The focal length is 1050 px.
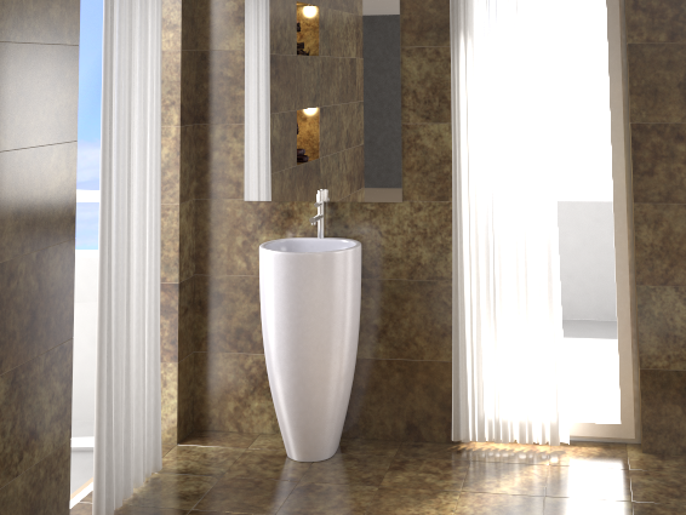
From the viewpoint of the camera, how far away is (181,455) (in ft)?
16.7

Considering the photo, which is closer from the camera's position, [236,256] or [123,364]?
[123,364]

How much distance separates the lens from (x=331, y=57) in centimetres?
496

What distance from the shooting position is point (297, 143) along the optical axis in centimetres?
507

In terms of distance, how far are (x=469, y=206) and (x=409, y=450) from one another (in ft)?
3.59

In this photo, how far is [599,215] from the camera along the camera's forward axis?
7.33 metres

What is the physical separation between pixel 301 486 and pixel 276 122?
5.14ft

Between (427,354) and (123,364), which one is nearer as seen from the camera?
(123,364)

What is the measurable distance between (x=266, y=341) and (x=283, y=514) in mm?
750

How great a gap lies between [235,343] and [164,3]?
165cm

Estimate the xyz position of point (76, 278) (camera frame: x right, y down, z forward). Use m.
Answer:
(-1.23, 0.08, 5.14)

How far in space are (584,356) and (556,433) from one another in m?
1.71

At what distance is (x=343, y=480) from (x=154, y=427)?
82 cm

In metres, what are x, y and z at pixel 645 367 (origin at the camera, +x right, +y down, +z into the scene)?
(1.33, 0.47, 4.87)

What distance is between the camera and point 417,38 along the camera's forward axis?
4.86m

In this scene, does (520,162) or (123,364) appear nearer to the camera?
(123,364)

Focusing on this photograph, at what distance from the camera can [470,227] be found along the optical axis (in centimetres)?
492

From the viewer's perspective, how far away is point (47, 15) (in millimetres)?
3718

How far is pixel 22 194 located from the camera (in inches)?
145

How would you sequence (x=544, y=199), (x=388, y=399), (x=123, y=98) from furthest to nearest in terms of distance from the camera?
(x=388, y=399) → (x=544, y=199) → (x=123, y=98)

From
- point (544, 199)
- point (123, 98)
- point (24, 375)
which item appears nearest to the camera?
point (24, 375)

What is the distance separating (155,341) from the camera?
187 inches

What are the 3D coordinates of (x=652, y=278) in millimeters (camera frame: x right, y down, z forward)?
(1373, 92, 4799)
